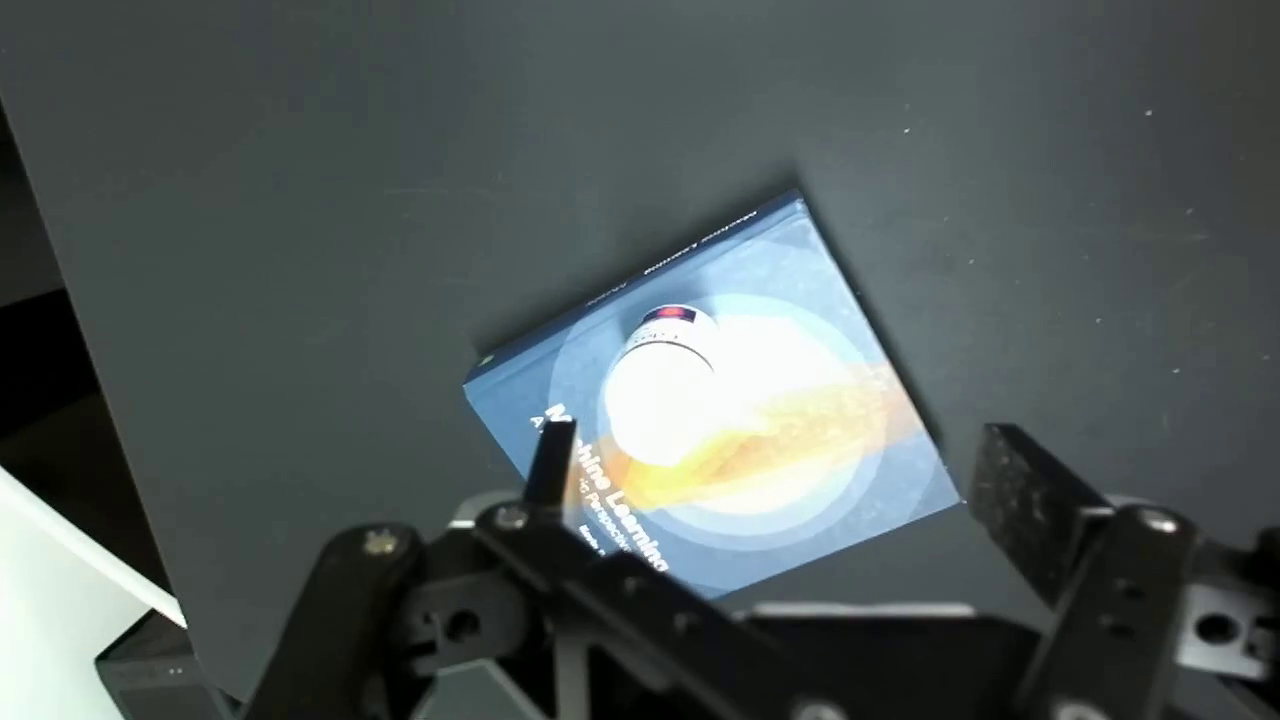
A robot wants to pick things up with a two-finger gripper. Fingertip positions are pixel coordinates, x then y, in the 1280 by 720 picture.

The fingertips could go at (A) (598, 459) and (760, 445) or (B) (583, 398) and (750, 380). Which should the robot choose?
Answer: B

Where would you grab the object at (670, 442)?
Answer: [[593, 366], [733, 413]]

